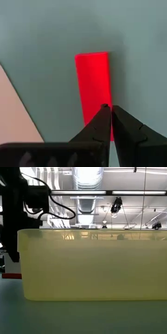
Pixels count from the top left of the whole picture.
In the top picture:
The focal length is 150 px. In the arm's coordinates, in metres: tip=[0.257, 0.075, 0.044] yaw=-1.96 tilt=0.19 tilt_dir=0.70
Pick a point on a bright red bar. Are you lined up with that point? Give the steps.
Bright red bar: pixel (93, 93)
Where the gripper would land: (114, 97)
Gap right in the picture ~ -0.017 m
Gap up in the picture ~ 0.007 m
Picture right, in the arm's axes = (cos(yaw), sin(yaw)) = (cos(-1.96), sin(-1.96)) = (-0.379, -0.925)
Picture up, in the arm's axes = (-sin(yaw), cos(yaw)) = (0.925, -0.379)
Move = gap right * picture right + gap up * picture up = -0.017 * (-0.379, -0.925) + 0.007 * (0.925, -0.379) = (0.013, 0.013) m
New position = tip + move = (0.257, 0.075) + (0.013, 0.013) = (0.270, 0.088) m
Length of the move = sqrt(0.013**2 + 0.013**2) = 0.018 m
Lined up (within 0.02 m)? 0.018 < 0.02, so yes
